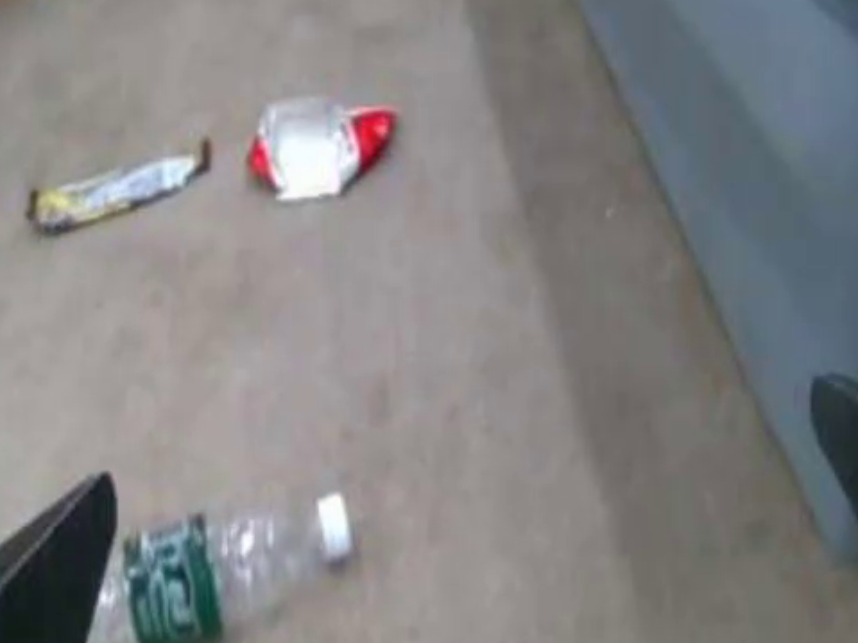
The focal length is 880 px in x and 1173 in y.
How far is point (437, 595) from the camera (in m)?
0.575
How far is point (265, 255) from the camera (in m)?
0.849
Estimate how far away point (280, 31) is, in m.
1.163
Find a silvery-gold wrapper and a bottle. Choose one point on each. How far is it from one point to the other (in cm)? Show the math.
Silvery-gold wrapper: pixel (67, 206), depth ~ 96.2 cm
Bottle: pixel (192, 577), depth ~ 55.0 cm
Gap across the image ~ 31.3 cm
Depth gap = 96.2 - 55.0 = 41.2 cm
Distance = sqrt(gap across the image**2 + depth gap**2) = sqrt(31.3**2 + 41.2**2) = 51.7 cm
